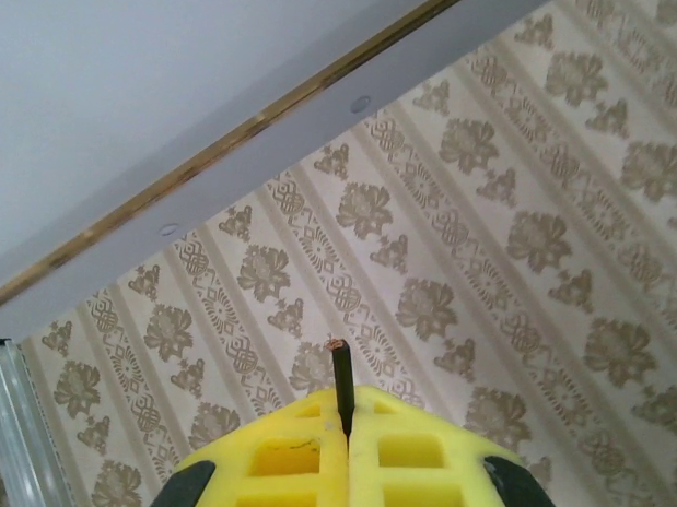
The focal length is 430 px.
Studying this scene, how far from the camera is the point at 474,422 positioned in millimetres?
439

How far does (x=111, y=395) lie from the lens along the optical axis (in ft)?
1.718

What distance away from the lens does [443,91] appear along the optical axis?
508mm

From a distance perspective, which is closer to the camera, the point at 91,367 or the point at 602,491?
the point at 602,491

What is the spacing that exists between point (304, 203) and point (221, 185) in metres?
1.349

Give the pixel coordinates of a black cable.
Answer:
[342, 375]

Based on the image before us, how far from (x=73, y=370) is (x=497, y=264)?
533mm

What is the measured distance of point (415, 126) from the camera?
19.97 inches

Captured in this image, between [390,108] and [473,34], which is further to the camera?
[473,34]

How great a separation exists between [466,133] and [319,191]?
184 mm

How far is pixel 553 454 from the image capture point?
0.419 metres

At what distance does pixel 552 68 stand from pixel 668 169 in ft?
0.549

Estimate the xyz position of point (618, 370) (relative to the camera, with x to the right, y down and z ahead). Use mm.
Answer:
(281, 118, 420)

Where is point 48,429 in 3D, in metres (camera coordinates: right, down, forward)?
(-0.362, 0.220, 0.528)

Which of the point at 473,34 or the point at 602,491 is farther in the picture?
the point at 473,34

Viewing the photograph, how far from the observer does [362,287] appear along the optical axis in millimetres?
486

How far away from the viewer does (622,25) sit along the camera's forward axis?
18.96 inches

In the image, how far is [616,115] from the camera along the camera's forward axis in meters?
0.464
